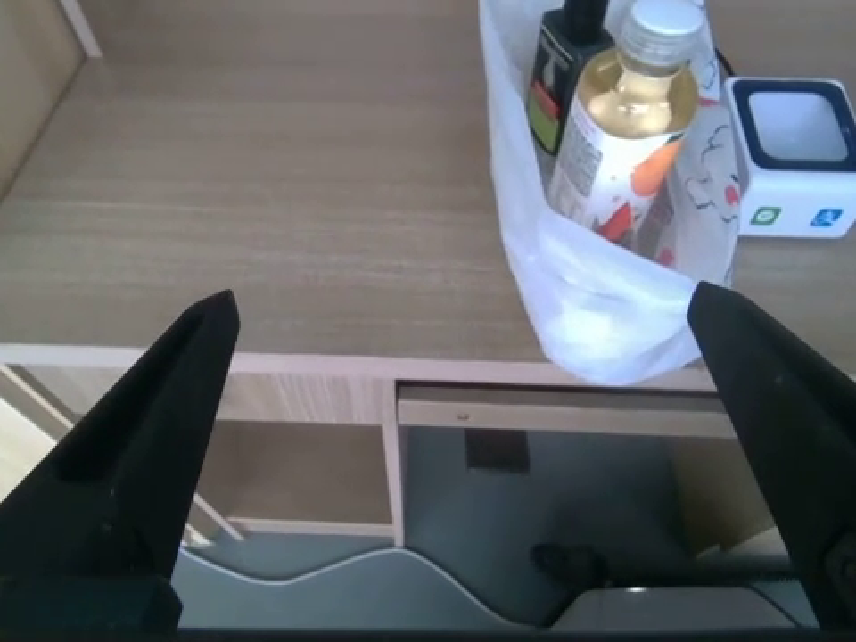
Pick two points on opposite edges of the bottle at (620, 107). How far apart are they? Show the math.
True span ~ 6.5 cm
Edge pixels: (576, 88), (681, 134)
Span in the image = sqrt((681 - 576)**2 + (134 - 88)**2) = 115 px
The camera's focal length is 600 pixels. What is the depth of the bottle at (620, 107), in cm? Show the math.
Distance = focal length * true span / span in the image = 600 * 6.5 / 115 = 33.9 cm
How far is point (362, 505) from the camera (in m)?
0.929
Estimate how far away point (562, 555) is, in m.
1.006
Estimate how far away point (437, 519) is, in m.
1.038
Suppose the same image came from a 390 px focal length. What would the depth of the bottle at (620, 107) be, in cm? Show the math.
Distance = focal length * true span / span in the image = 390 * 6.5 / 115 = 22.0 cm
